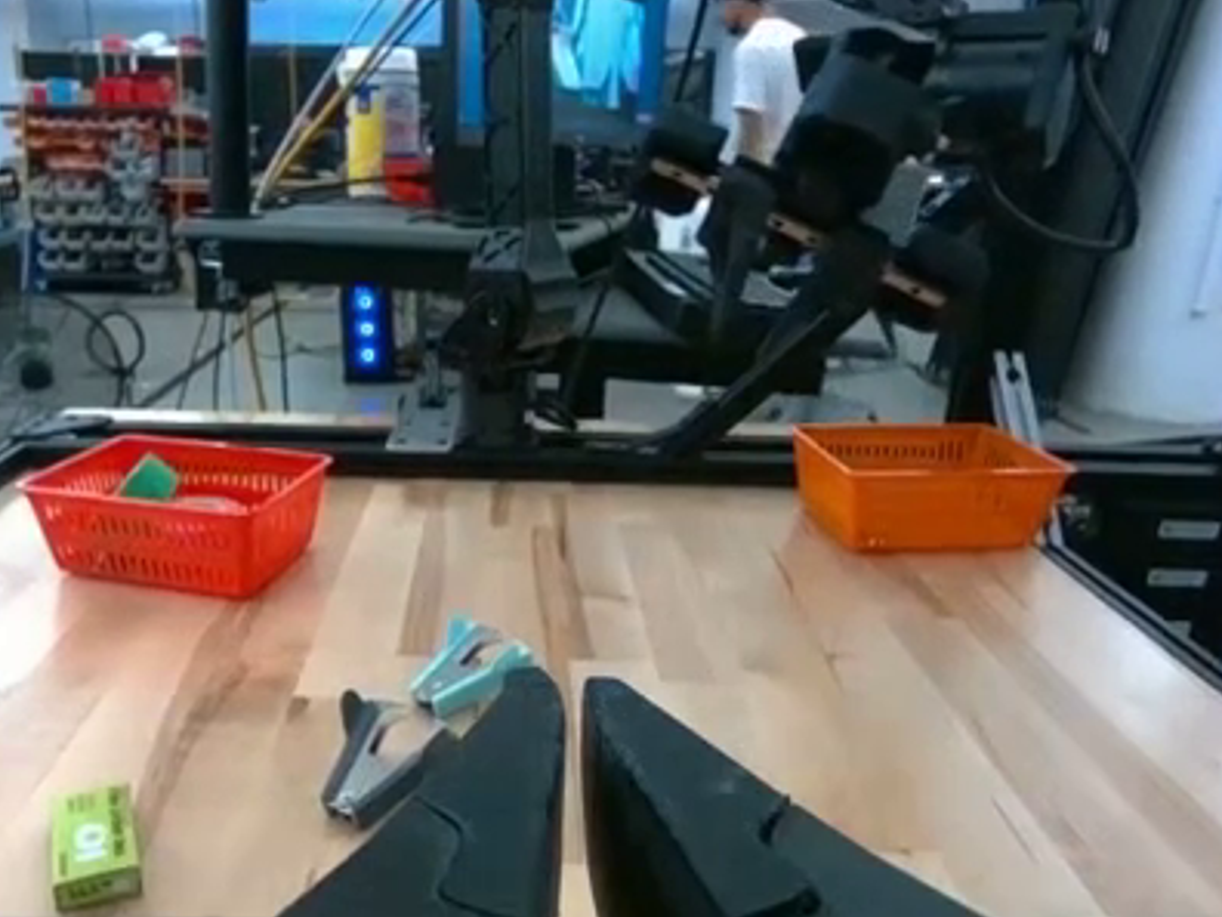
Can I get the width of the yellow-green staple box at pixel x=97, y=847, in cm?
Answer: ~3.0cm.
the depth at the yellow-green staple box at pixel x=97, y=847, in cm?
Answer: ~34.1cm.
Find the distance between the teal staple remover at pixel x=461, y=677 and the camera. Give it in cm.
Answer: ~46.9cm.
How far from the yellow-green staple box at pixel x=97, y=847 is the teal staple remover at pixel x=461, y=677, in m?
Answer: ~0.182m.
